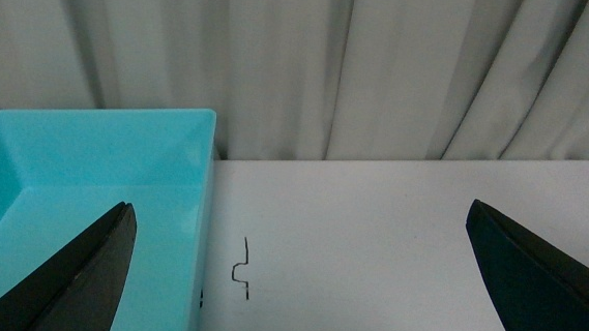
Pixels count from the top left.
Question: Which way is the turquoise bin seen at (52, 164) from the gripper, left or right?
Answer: left

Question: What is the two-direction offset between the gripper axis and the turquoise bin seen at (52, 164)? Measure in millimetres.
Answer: 244 millimeters to the left; 212 millimeters down

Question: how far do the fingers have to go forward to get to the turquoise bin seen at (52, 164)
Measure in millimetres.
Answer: 305 millimeters

